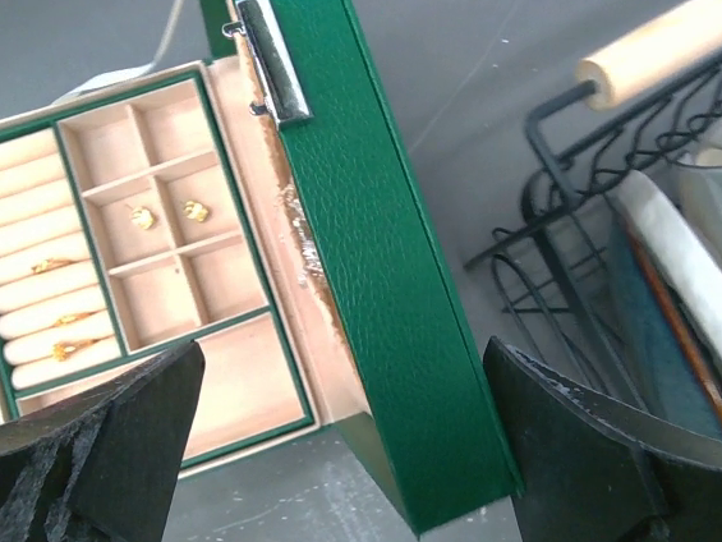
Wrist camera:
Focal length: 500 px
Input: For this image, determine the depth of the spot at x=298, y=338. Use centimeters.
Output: 27.9cm
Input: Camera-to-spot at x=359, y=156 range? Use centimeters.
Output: 12.8cm
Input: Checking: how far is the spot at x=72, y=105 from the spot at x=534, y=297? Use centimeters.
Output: 30.5cm
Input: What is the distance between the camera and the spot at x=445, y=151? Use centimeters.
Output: 35.5cm
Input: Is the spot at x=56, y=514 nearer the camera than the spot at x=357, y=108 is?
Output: Yes
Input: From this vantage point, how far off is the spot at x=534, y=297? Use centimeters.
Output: 32.8cm
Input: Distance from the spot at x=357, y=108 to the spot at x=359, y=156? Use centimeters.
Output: 1.3cm
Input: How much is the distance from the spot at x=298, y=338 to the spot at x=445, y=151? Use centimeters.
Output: 17.1cm
